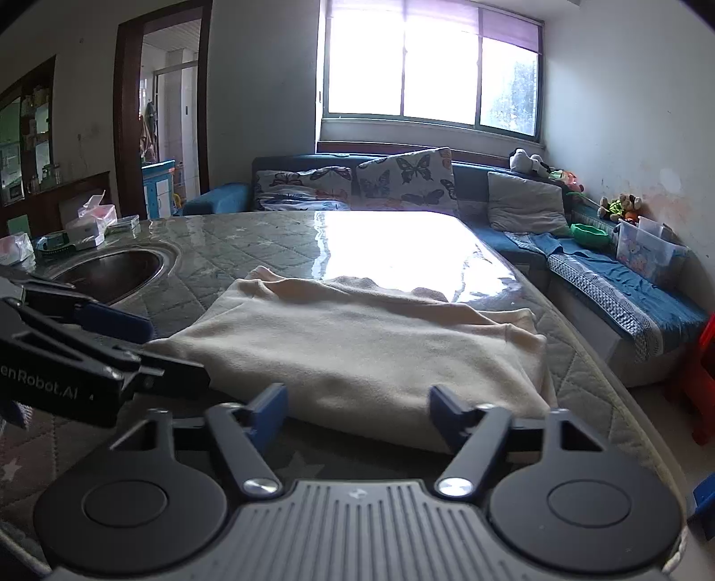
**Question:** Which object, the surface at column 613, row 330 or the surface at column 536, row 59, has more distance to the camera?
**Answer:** The surface at column 536, row 59

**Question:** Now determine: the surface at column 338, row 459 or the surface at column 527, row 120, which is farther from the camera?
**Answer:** The surface at column 527, row 120

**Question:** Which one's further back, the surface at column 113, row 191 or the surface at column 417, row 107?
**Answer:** The surface at column 417, row 107

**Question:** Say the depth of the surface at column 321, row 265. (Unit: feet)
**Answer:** 1.3 ft

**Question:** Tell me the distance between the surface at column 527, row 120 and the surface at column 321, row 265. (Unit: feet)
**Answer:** 10.5 ft

